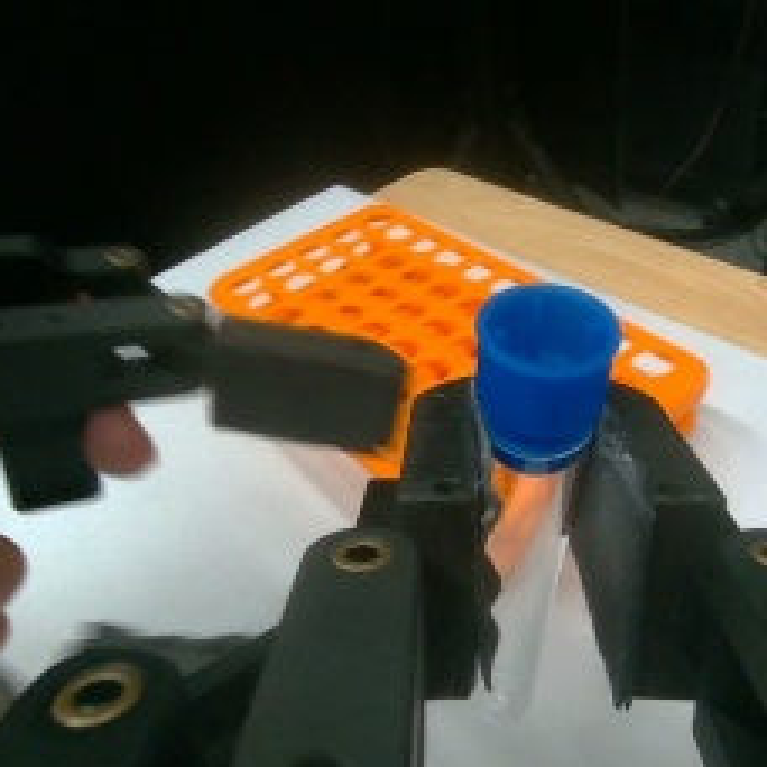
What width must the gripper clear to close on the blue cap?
0.012 m.
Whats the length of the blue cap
0.019 m.
